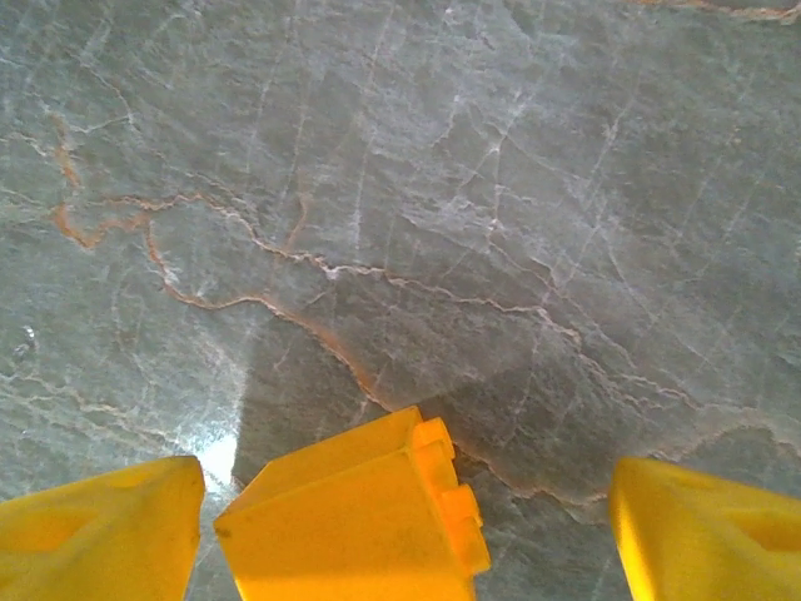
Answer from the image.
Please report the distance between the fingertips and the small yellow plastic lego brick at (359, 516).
I estimate 12 millimetres.
